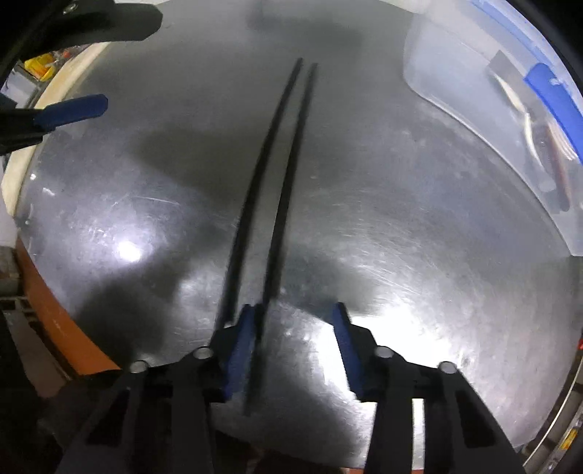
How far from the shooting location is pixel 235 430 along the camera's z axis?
0.398ft

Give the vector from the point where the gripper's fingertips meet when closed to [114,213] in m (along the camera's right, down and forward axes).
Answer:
(-0.135, -0.066, 0.001)

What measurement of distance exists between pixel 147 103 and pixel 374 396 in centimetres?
25.5

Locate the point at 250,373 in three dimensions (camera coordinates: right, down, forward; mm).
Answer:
(-24, 76, 123)

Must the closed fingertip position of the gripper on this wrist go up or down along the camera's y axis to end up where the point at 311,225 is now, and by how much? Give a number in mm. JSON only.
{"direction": "up", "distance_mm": 51}

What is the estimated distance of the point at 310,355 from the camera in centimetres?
12.2

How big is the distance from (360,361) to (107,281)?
0.175 m

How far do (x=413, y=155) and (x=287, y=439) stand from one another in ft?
0.717

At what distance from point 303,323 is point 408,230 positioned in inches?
3.33

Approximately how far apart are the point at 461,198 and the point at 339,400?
0.162 metres

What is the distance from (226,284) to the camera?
12.4 centimetres

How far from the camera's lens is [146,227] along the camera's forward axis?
128 mm

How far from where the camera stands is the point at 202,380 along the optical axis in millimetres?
65

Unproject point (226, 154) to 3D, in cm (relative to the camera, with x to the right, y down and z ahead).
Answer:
(-4.0, -6.1, 12.9)

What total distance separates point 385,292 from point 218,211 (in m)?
0.110

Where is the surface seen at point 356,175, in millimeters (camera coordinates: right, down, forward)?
(41, -46, 127)

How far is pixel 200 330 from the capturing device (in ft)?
0.407

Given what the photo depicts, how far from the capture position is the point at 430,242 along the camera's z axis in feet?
0.398

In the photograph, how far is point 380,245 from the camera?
0.124m

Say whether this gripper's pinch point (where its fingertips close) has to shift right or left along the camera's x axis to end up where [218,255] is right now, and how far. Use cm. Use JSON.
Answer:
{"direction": "left", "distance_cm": 4.2}

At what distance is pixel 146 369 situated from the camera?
6.3 centimetres

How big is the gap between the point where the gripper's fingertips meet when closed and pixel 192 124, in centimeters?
14.6
